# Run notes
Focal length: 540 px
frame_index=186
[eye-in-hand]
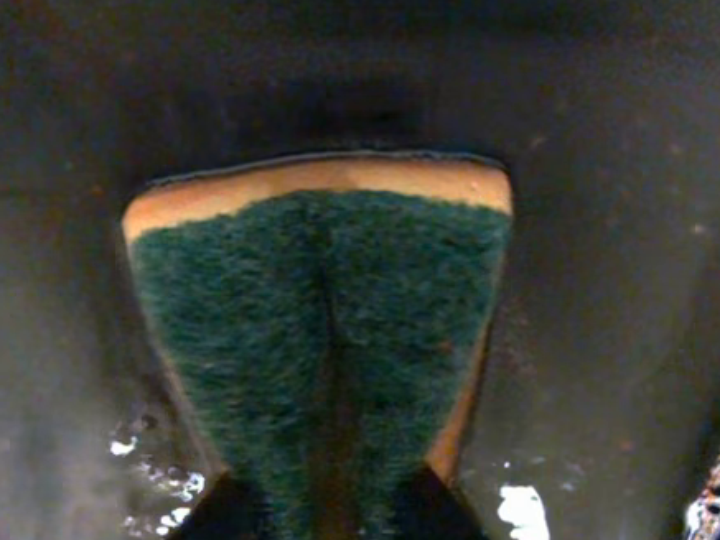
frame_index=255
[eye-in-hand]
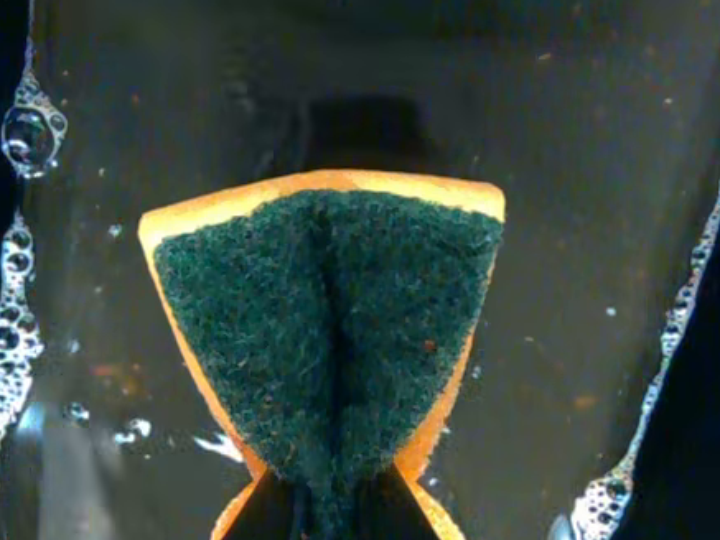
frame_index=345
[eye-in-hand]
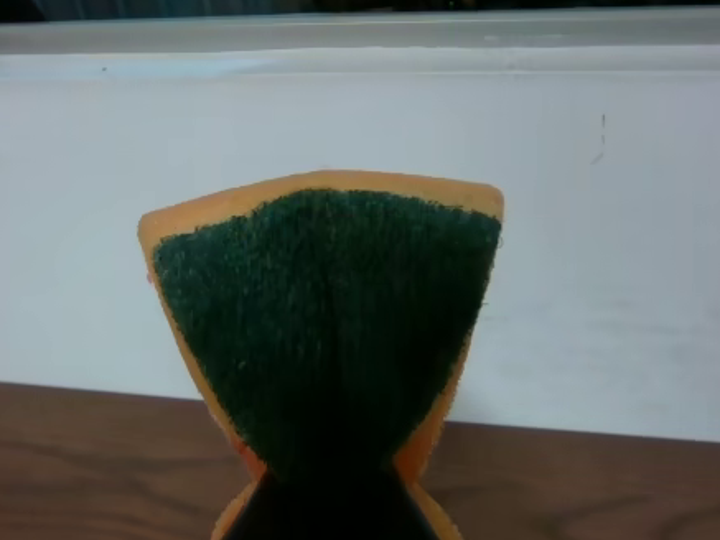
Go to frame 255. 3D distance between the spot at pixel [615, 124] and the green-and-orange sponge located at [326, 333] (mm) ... 98
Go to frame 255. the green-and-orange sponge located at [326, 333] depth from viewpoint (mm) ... 81
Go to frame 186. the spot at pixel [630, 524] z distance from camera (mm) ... 109
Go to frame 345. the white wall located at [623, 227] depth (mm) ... 410
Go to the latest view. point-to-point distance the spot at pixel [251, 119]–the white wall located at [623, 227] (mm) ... 287
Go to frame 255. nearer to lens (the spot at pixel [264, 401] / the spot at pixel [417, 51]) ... spot at pixel [264, 401]
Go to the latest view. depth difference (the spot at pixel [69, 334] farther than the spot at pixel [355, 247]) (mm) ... 468
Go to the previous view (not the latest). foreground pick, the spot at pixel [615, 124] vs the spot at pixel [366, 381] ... spot at pixel [366, 381]
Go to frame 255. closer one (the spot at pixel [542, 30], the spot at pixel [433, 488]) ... spot at pixel [542, 30]
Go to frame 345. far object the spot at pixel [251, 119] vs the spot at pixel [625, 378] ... spot at pixel [625, 378]
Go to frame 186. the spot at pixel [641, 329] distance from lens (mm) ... 101
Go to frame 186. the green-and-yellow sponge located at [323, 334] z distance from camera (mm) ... 86
